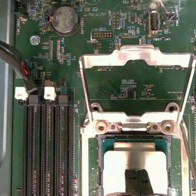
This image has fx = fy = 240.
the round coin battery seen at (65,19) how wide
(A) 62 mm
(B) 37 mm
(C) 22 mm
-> C
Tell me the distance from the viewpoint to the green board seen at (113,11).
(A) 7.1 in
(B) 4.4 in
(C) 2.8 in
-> A
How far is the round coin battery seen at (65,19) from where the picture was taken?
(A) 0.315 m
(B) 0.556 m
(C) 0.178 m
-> C
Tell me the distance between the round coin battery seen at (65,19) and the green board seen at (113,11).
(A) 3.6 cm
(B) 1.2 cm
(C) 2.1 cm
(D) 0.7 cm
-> A
